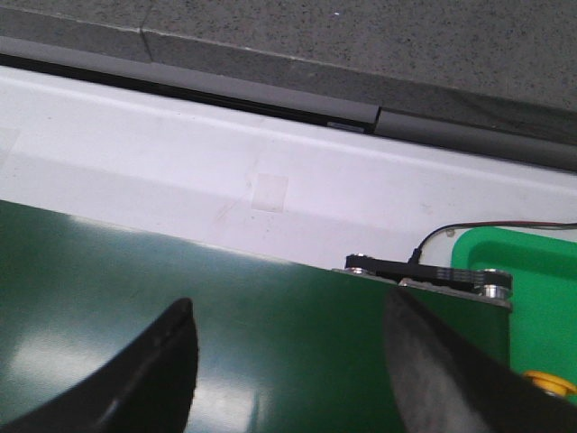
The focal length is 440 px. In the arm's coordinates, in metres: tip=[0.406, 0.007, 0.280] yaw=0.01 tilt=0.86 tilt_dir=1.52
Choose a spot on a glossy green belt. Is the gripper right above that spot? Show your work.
Glossy green belt: pixel (291, 333)
Where the gripper would land: (277, 401)
Error right in the image ≈ 0.009 m
Error up in the image ≈ 0.042 m
Image right, in the arm's axes = (cos(yaw), sin(yaw)) = (cos(0.01), sin(0.01)) = (1.000, 0.010)
Image up, in the arm's axes = (-sin(yaw), cos(yaw)) = (-0.010, 1.000)
Move = error right · image right + error up · image up = 0.009 · (1.000, 0.010) + 0.042 · (-0.010, 1.000) = (0.009, 0.042) m
Target = tip + move = (0.406, 0.007) + (0.009, 0.042) = (0.415, 0.049) m
Distance to move = √(0.009² + 0.042²) = 0.043 m
Lined up (within 0.02 m)? 0.043 ≥ 0.02, so no
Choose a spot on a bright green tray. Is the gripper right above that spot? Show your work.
Bright green tray: pixel (542, 263)
Where the gripper would land: (277, 401)
Error right in the image ≈ 0.226 m
Error up in the image ≈ 0.111 m
Image right, in the arm's axes = (cos(yaw), sin(yaw)) = (cos(0.01), sin(0.01)) = (1.000, 0.010)
Image up, in the arm's axes = (-sin(yaw), cos(yaw)) = (-0.010, 1.000)
Move = error right · image right + error up · image up = 0.226 · (1.000, 0.010) + 0.111 · (-0.010, 1.000) = (0.225, 0.113) m
Target = tip + move = (0.406, 0.007) + (0.225, 0.113) = (0.631, 0.120) m
Distance to move = √(0.225² + 0.113²) = 0.252 m
Lined up (within 0.02 m)? 0.252 ≥ 0.02, so no
